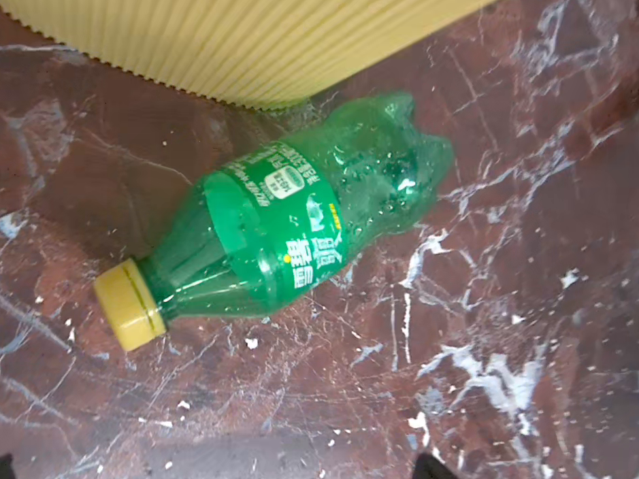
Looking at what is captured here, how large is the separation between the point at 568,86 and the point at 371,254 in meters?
0.19

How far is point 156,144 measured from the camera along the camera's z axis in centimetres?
20.6

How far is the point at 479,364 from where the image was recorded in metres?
0.30

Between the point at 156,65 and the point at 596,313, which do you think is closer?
the point at 156,65

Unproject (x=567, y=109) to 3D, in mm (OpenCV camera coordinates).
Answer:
(157, -81, 347)

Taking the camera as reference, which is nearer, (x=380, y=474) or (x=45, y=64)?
(x=45, y=64)

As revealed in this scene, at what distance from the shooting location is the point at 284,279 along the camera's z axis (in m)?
0.17

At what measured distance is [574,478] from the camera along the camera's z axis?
330 mm

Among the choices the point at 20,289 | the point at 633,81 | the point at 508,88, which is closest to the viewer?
the point at 20,289

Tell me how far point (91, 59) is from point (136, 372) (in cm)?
13.7

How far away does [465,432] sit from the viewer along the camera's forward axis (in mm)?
290

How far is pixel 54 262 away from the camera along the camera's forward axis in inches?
7.13

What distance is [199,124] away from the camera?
218mm

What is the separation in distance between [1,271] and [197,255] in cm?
8.8

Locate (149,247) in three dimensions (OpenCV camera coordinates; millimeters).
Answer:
(-80, 4, 203)

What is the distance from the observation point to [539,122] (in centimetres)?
33.3

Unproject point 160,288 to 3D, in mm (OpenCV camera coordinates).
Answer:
(-59, 17, 163)

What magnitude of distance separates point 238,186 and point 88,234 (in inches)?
3.01

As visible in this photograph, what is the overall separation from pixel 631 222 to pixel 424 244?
6.82 inches

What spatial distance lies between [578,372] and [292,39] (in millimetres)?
284

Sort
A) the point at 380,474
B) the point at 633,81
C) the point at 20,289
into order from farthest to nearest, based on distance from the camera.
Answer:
the point at 633,81, the point at 380,474, the point at 20,289

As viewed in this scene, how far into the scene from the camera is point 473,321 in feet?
0.97

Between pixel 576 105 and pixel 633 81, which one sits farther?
pixel 633 81
